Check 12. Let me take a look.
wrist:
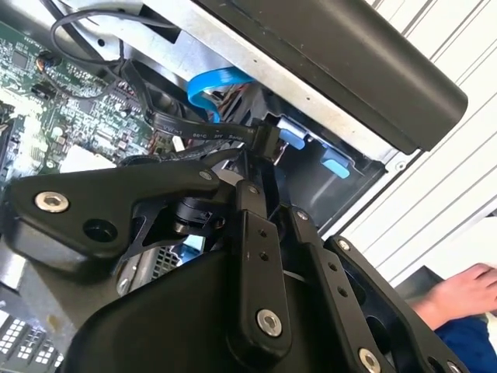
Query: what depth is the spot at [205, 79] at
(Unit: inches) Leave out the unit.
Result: 5.5
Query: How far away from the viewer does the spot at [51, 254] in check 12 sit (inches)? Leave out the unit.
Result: 2.5
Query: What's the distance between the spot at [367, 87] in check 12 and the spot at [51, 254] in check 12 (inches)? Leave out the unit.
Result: 5.2
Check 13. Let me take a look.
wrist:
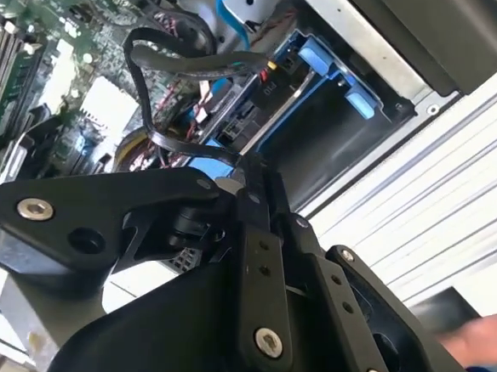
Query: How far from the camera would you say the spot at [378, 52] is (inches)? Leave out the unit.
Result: 5.7
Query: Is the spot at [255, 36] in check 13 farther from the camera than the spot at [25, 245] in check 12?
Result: yep
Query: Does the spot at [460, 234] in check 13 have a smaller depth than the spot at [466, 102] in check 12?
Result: nope
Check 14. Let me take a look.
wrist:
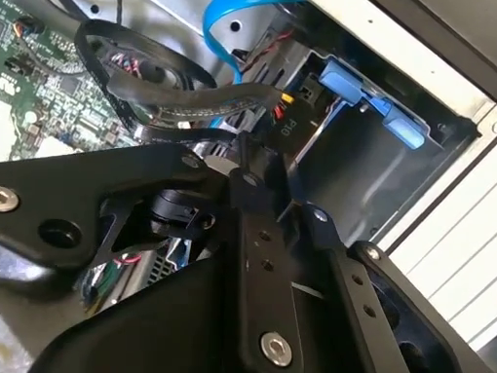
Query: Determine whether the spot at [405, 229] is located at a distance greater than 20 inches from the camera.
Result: nope
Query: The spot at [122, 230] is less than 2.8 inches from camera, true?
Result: nope
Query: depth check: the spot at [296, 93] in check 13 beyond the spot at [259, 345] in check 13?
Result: yep
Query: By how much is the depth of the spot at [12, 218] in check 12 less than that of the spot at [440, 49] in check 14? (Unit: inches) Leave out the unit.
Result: 2.5
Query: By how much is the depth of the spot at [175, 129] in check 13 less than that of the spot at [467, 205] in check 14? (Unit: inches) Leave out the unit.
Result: 2.0
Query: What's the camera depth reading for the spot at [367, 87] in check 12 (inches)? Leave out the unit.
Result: 5.3
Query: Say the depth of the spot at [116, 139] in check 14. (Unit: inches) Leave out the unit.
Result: 11.5
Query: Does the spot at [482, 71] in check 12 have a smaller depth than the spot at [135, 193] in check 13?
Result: nope
